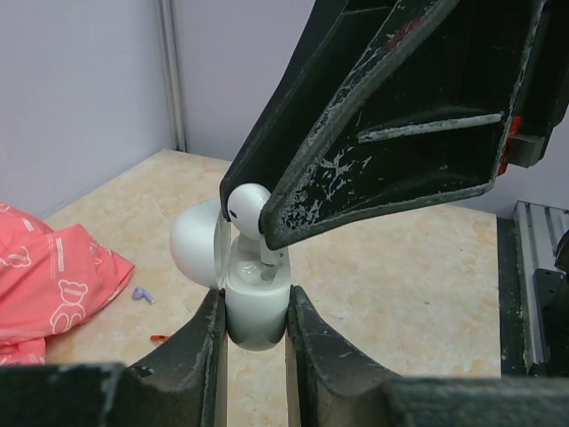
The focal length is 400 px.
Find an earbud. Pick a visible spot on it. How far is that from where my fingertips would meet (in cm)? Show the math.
Where the fingertips would meet: pixel (260, 296), depth ≈ 14.9 cm
Earbud: pixel (248, 207), depth ≈ 10.6 cm
Forward = object depth - fingertip depth = 10.6 - 14.9 = -4.3 cm
Right of the fingertips ≈ -0.3 cm
Down from the fingertips ≈ -2.9 cm
Straight-line distance = sqrt(forward^2 + right^2 + down^2) = sqrt((-4.3)^2 + (-0.3)^2 + (-2.9)^2) = 5.2 cm
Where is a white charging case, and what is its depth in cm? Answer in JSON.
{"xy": [258, 318], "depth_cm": 11.7}
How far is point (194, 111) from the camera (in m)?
0.911
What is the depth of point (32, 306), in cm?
44.1
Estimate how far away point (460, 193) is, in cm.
12.3
